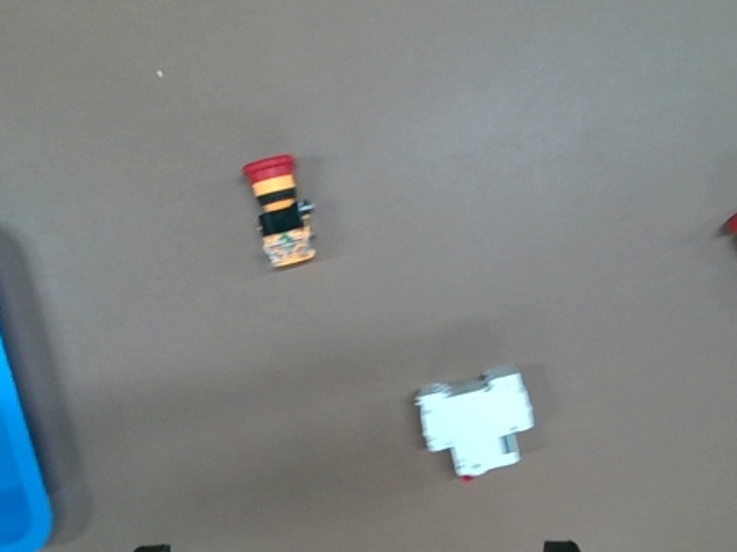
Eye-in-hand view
The depth of point <616, 178> is 47.1 cm.
The camera is separated from point <620, 175> by 47.0 cm.
As the crow flies, point <616, 178> to point <397, 397> is 23.5 cm.
Point <311, 430> sits 49.6 cm from the camera.
